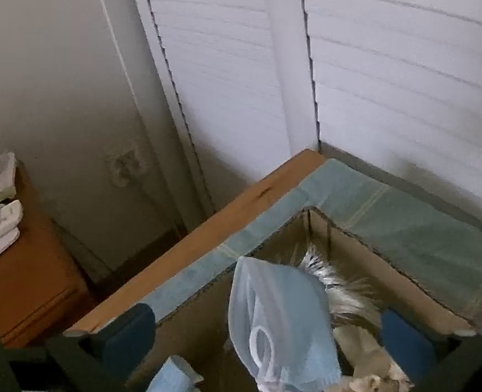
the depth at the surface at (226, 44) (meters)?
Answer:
0.567 m.
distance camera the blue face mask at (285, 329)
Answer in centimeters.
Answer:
20.1 cm.
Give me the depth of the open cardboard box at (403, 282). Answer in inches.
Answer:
8.7 in.
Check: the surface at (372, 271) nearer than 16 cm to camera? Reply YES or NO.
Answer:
NO.
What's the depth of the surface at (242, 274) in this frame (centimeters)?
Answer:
23.4 cm.
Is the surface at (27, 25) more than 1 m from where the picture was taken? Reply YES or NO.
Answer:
NO.
